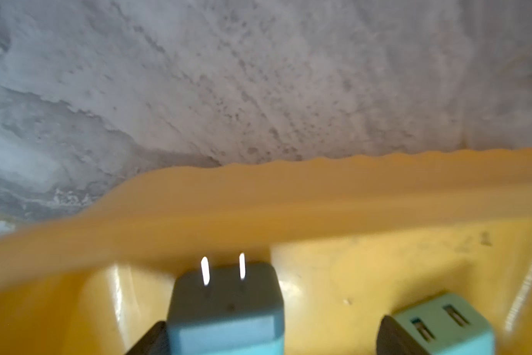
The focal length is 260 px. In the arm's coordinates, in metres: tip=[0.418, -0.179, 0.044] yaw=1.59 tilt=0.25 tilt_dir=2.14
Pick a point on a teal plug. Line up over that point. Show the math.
Teal plug: pixel (227, 342)
Spot straight below the gripper: (274, 328)
Offset right in the picture ≈ -0.018 m
Offset up in the picture ≈ 0.002 m
Picture right, in the arm's axes = (cos(yaw), sin(yaw)) = (cos(1.59), sin(1.59)) = (-0.019, 1.000)
Picture up, in the arm's axes = (-sin(yaw), cos(yaw)) = (-1.000, -0.019)
Move = offset right × picture right + offset up × picture up = -0.018 × (-0.019, 1.000) + 0.002 × (-1.000, -0.019) = (-0.002, -0.018) m
New position = tip + move = (0.418, -0.179) + (-0.002, -0.018) = (0.416, -0.197) m
Distance to move = √((-0.002)² + (-0.018)²) = 0.018 m
Lined up before moving (within 0.02 m)? 0.018 < 0.02, so yes
